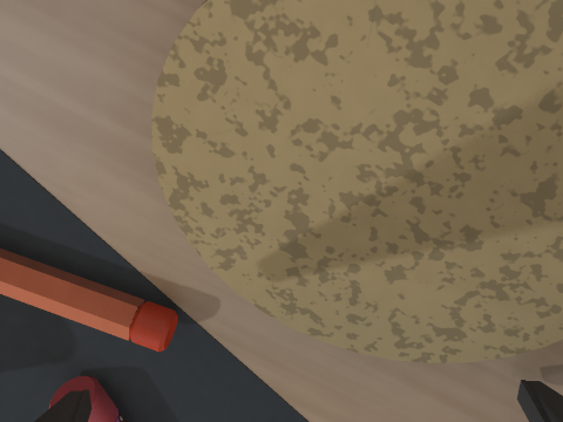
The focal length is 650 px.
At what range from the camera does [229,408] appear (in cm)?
18.5

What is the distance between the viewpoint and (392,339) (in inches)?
5.59

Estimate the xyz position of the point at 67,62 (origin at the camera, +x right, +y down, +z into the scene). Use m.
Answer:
(-0.041, -0.028, 0.123)

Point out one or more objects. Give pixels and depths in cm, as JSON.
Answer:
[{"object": "pencil", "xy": [33, 283], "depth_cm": 15.8}]

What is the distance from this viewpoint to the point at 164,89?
0.382ft

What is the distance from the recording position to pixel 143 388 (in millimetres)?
191

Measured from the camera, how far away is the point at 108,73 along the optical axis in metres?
0.122

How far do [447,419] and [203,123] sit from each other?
96mm

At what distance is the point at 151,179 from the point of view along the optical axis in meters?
0.137

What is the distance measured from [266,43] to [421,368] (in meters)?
0.086

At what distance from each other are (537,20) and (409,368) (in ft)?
0.289

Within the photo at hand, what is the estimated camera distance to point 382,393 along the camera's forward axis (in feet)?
0.530

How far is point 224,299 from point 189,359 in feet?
0.097

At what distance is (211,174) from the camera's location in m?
0.126

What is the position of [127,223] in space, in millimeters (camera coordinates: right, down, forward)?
(-35, 3, 148)
